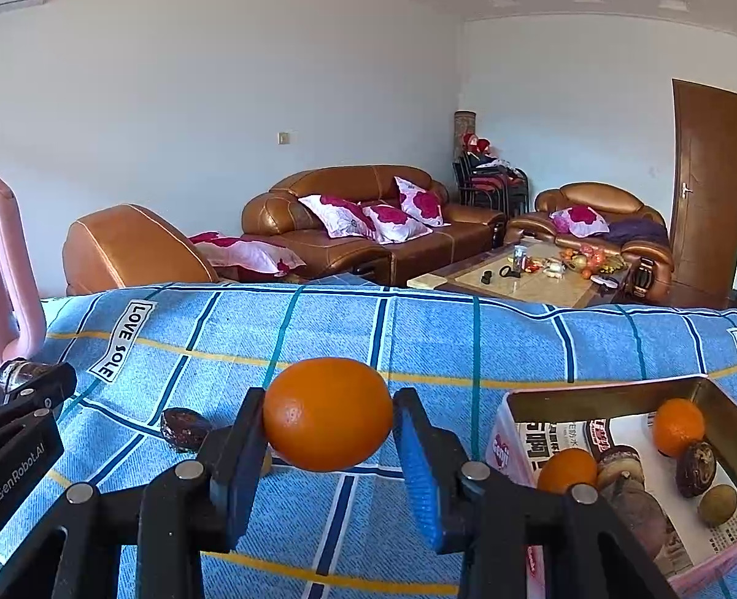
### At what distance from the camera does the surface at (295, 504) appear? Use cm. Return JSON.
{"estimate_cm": 19}

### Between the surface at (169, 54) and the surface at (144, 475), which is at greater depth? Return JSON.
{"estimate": "surface at (169, 54)"}

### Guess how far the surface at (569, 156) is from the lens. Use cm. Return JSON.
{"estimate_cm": 342}

